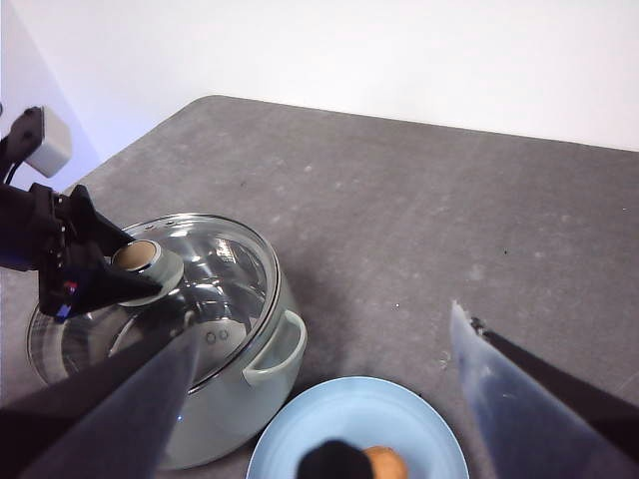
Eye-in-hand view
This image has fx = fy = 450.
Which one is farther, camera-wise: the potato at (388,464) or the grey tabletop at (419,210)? The grey tabletop is the farther one.
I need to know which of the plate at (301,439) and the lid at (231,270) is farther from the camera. The lid lies farther out.
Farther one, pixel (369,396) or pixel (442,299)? I'd go with pixel (442,299).
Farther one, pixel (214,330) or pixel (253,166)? Pixel (253,166) is deeper.
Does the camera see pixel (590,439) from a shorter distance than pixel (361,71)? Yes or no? Yes.
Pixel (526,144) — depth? Roughly 30 inches from the viewpoint.
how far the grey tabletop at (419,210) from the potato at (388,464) Close to 16 inches.
